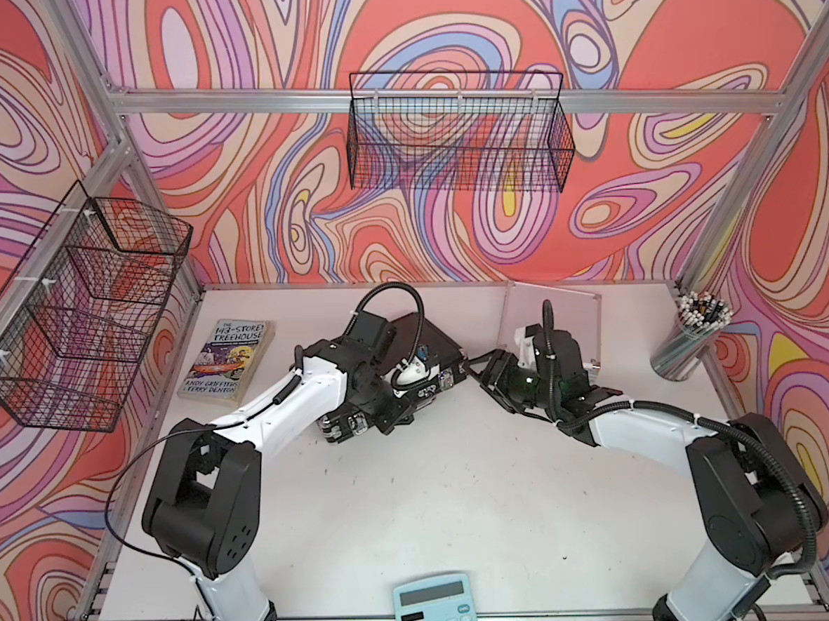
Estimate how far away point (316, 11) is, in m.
0.825
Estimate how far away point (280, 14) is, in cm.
82.3
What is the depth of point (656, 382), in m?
1.059
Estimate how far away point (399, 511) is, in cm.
88.9
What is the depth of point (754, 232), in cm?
103.8
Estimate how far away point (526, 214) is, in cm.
112.3
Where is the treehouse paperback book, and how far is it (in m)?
(230, 358), 1.054 m
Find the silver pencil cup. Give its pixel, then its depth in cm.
(700, 317), 92.6 cm
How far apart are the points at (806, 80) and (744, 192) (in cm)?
22.7
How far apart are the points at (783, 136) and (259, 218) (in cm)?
103.4
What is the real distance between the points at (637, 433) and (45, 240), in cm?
86.0
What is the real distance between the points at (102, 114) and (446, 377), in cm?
75.9
